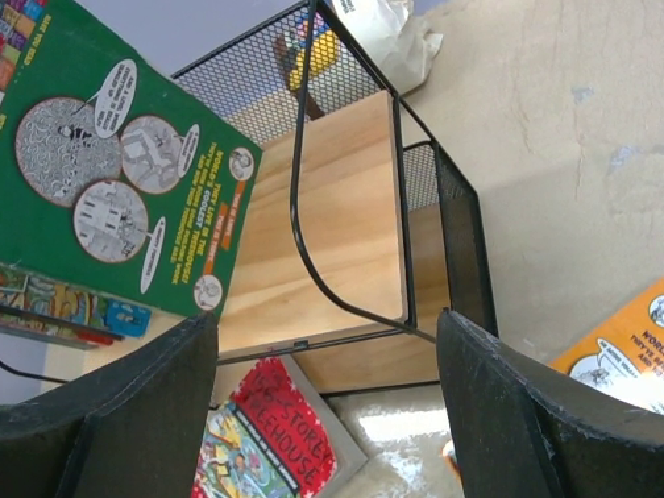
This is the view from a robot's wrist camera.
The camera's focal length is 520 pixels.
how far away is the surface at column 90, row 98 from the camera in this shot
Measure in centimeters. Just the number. 26.5
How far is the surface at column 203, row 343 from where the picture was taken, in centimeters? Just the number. 13.2
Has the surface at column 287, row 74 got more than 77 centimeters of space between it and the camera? no
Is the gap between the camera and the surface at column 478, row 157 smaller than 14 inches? no
